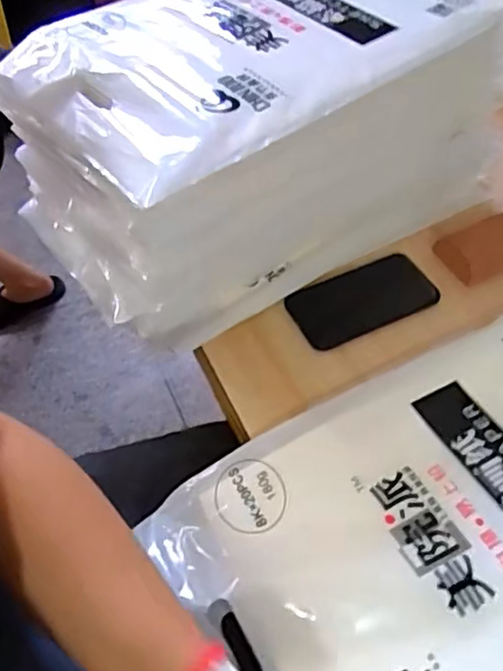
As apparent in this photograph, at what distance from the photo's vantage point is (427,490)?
0.50 metres

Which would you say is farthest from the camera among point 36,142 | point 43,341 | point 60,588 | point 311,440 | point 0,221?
point 0,221

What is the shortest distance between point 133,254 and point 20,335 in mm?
1203

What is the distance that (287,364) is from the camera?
1.960 ft

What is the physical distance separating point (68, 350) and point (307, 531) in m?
1.23

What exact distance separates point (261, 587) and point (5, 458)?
207 millimetres

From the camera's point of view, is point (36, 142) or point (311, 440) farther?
point (36, 142)

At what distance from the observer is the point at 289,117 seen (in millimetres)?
481

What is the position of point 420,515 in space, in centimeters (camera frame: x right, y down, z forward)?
(13.0, 13.7, 49.3)

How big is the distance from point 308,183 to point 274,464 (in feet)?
0.83

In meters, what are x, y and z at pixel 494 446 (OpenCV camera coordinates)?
(0.200, 0.090, 0.524)

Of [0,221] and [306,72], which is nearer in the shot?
[306,72]

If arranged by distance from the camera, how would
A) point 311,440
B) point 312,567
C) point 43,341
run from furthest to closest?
point 43,341 → point 311,440 → point 312,567

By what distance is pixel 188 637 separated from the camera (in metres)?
0.37

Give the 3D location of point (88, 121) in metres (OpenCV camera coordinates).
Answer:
(-0.137, -0.180, 0.508)

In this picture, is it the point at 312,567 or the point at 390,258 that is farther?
the point at 390,258

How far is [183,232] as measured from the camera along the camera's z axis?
498 millimetres

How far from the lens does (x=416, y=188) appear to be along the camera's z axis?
26.30 inches

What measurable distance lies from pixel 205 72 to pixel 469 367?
0.35 meters

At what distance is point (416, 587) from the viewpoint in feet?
1.51

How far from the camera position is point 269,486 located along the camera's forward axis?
52.2cm

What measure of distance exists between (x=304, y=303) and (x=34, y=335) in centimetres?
115.5

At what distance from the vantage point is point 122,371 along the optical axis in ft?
5.17
